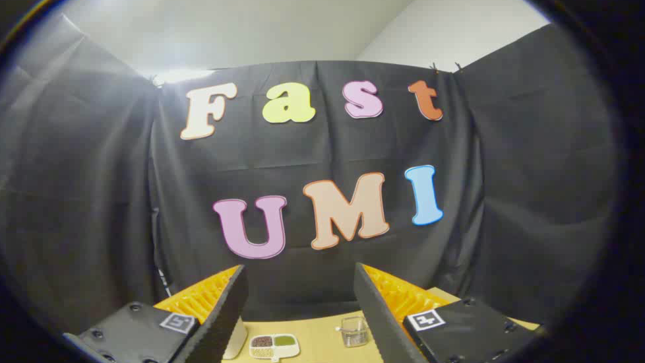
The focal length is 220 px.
How much distance lies between the point at (137, 235) and the point at (408, 189), point to point? [centimetres] A rough figure will do. Just the number.
118

Give me the range from the camera to the point at (137, 235). [centimetres] A rough figure will do. Just the number.
59

Work out how far the point at (159, 234) is from the camera's viewpoint. [centimetres] A rough figure will do. Just the number.
69

